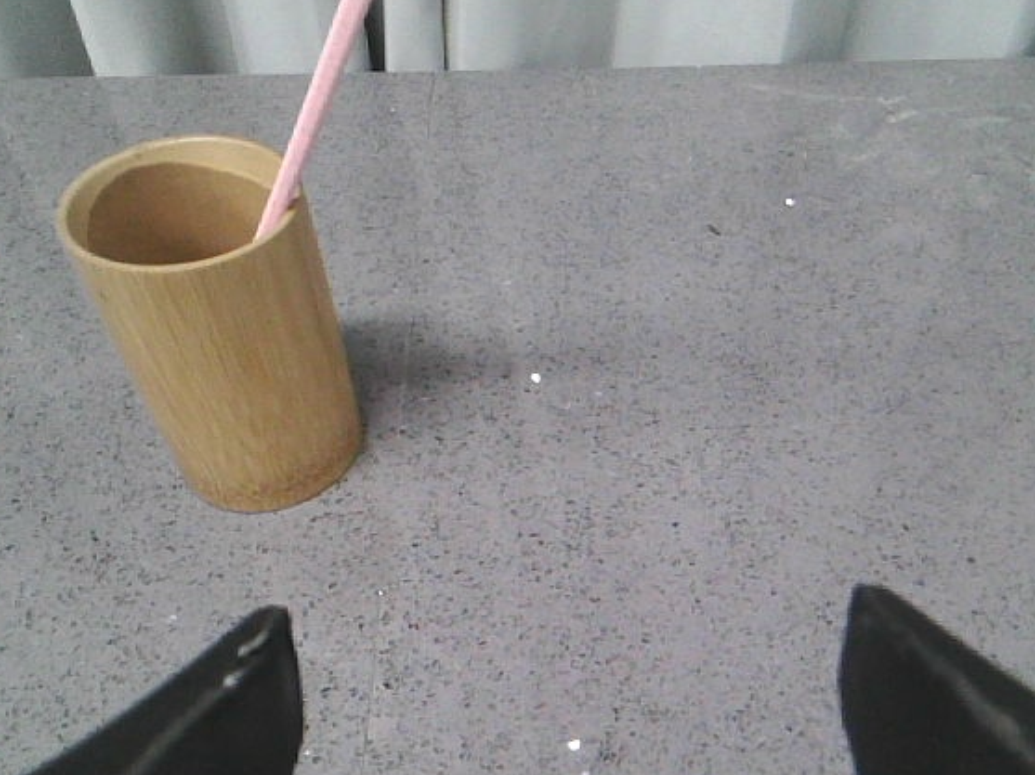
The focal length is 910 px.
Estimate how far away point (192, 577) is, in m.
0.362
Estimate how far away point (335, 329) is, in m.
0.358
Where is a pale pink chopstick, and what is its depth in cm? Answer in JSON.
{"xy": [307, 134], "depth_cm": 28.7}
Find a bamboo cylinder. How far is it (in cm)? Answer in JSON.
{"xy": [222, 324], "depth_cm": 30.5}
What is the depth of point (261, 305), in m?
0.308
